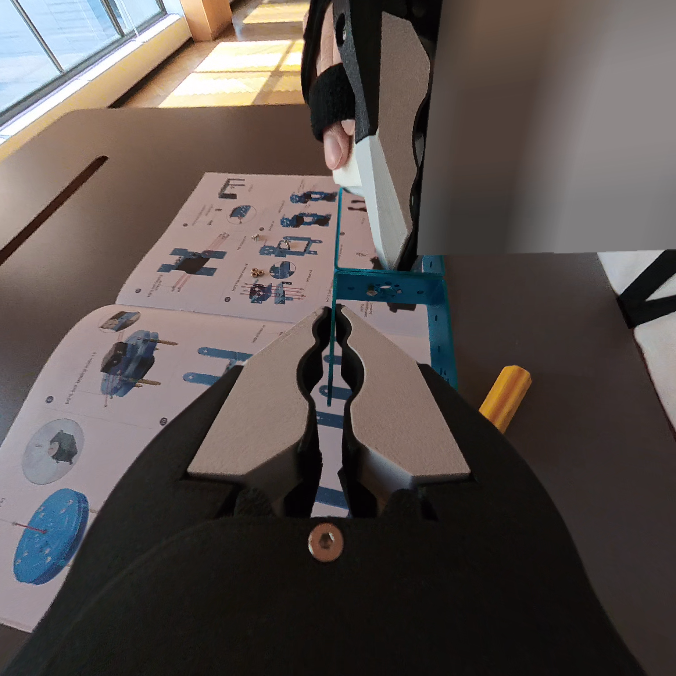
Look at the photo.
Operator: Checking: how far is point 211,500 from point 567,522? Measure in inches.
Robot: That's roughly 8 inches.
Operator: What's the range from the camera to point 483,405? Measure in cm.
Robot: 19 centimeters from the camera.
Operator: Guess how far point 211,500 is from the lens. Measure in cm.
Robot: About 6 centimeters from the camera.
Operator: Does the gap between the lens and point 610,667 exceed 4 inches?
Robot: Nope.
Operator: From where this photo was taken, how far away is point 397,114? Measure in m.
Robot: Roughly 0.12 meters.
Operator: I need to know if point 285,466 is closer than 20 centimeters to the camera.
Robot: Yep.
